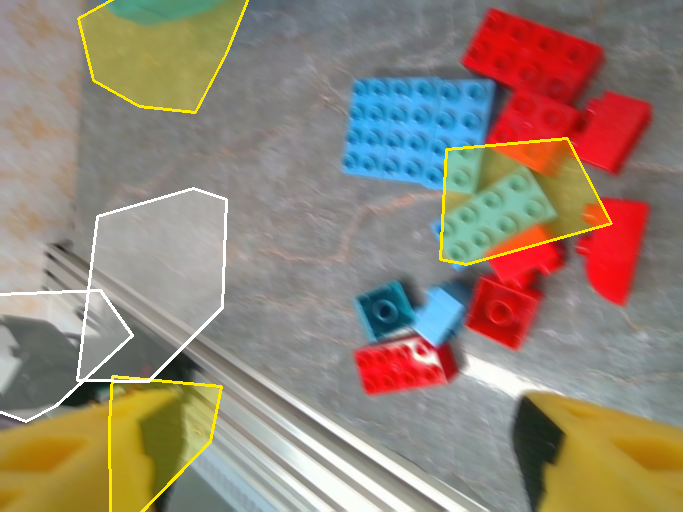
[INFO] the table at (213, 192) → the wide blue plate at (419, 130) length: 23.3 centimetres
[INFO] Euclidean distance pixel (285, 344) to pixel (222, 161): 18.3 centimetres
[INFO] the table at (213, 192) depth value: 40.9 centimetres
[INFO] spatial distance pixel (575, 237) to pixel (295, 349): 23.1 centimetres
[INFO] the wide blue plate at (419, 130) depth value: 25.6 centimetres
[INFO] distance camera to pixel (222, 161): 39.8 centimetres
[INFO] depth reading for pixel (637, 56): 20.5 centimetres
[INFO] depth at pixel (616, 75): 21.0 centimetres
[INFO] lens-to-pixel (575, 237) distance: 22.6 centimetres
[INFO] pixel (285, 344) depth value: 36.2 centimetres
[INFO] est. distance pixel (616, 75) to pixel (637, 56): 1.1 centimetres
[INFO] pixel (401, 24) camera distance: 27.9 centimetres
